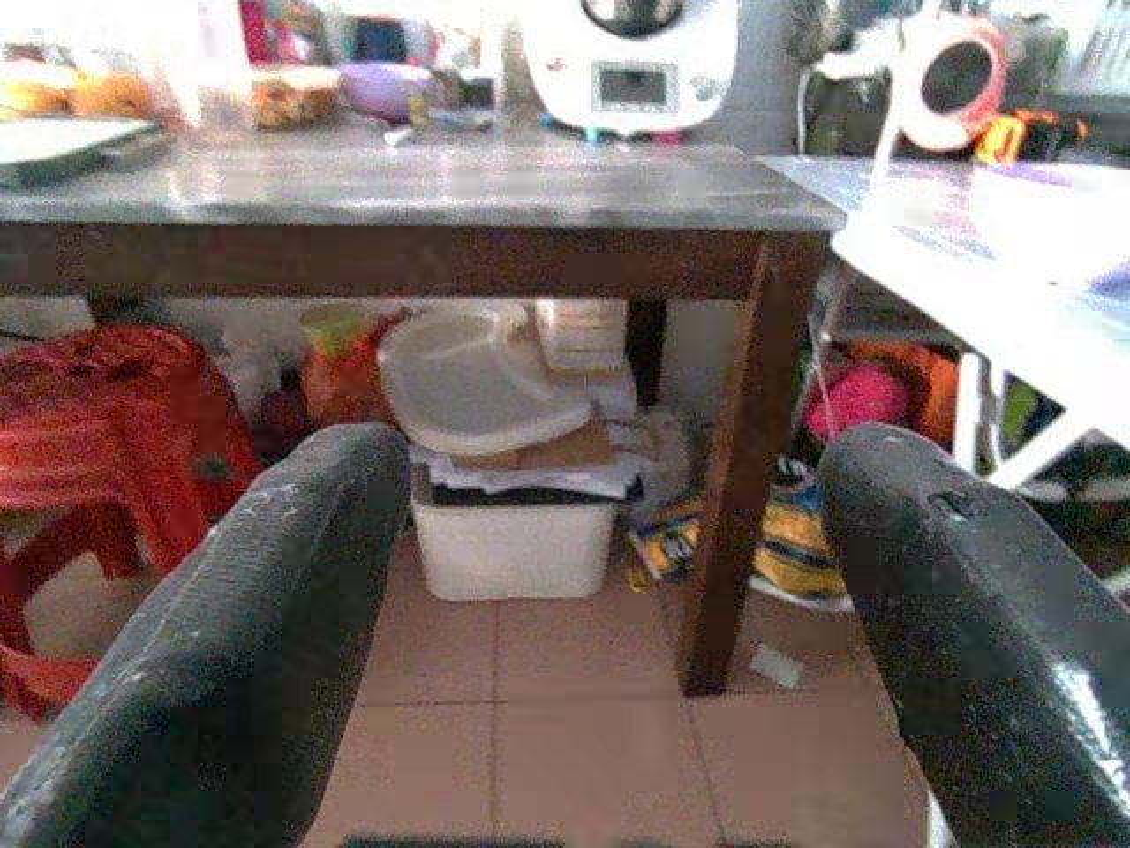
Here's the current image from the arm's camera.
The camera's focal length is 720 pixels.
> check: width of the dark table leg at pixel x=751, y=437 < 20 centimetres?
yep
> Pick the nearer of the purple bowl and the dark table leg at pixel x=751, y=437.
the dark table leg
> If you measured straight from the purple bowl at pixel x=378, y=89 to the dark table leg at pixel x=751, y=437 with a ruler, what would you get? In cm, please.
approximately 69.5 centimetres
